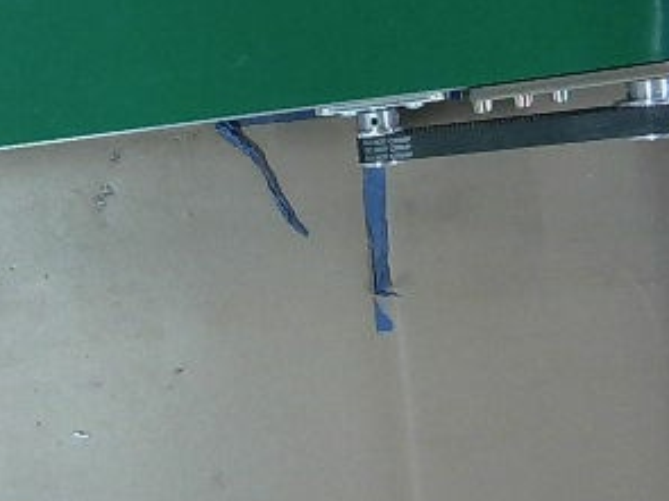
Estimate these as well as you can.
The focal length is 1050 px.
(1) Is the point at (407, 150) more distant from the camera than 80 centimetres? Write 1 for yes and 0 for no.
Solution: 0
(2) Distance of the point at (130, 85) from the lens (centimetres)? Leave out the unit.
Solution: 37.7
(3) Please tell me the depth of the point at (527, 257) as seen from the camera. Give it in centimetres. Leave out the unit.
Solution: 46.6
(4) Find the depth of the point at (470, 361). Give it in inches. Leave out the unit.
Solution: 18.7
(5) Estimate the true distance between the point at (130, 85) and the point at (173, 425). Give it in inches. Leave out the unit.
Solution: 6.7
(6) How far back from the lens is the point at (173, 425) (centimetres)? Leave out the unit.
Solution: 47.6
